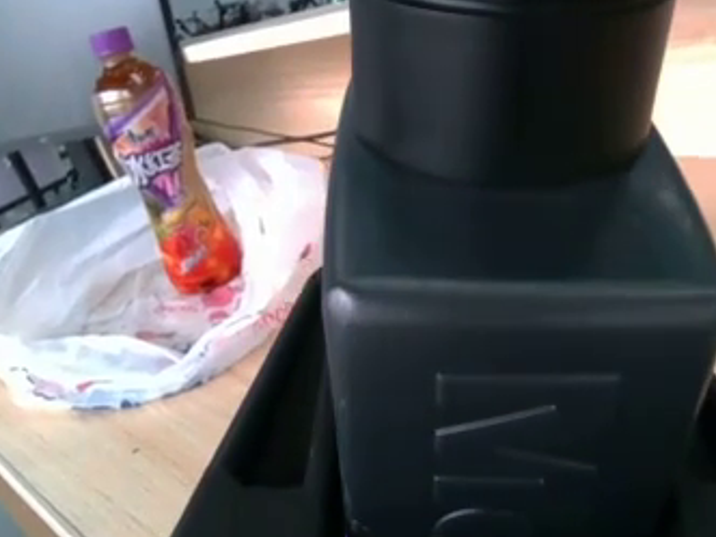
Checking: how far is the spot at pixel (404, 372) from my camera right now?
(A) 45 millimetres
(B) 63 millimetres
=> B
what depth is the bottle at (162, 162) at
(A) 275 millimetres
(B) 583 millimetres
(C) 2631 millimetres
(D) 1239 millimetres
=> B
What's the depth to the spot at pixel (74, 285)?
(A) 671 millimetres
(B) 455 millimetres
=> A
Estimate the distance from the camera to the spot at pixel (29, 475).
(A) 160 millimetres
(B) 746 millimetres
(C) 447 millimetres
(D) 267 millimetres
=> C
